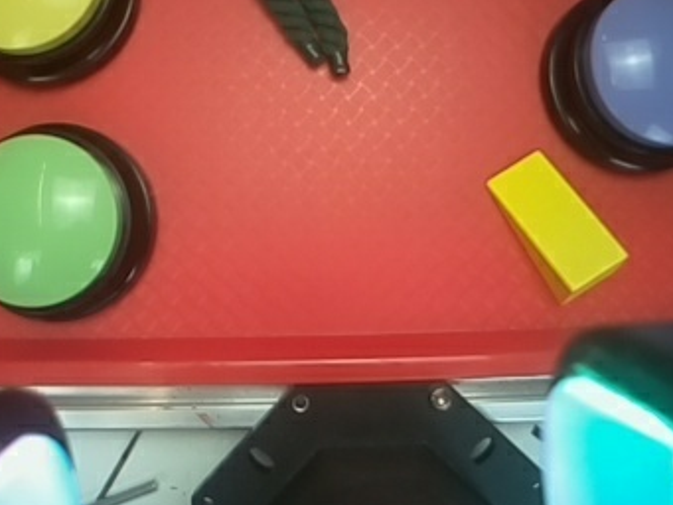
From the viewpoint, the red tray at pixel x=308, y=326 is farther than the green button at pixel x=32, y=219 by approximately 0.040 m.
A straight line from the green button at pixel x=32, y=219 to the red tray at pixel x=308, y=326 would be 0.125 m long.
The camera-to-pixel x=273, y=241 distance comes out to 0.293 m.
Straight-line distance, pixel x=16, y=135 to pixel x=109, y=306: 0.086 m.
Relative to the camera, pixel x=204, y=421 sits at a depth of 0.293 m.
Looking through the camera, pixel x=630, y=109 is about 0.271 m away.
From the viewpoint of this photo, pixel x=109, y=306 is 0.289 m away.
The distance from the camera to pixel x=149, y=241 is 0.284 m.
